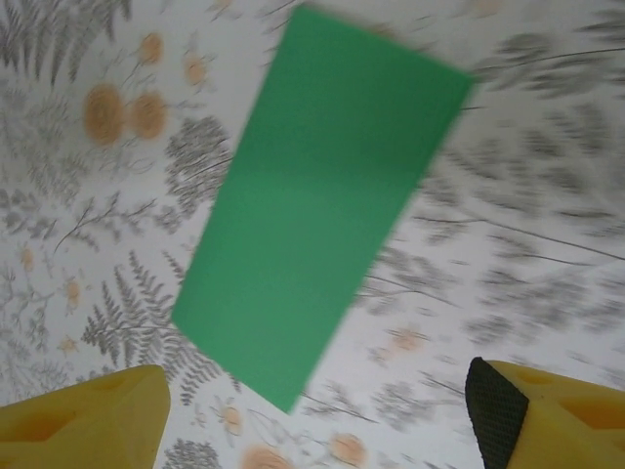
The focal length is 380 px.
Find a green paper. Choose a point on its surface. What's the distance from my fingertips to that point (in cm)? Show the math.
Where the fingertips would meet: at (320, 379), depth ≈ 9.3 cm
Green paper: at (354, 112), depth ≈ 18.0 cm
Ahead = object depth − fingertip depth = 18.0 − 9.3 = 8.7 cm
Right of the fingertips ≈ 1.8 cm
Down from the fingertips ≈ -9.3 cm
Distance = √(ahead² + right² + down²) = √(8.7² + 1.8² + (-9.3)²) = 12.9 cm
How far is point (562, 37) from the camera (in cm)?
14.4
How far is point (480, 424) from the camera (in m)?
0.09
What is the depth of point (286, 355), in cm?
20.8
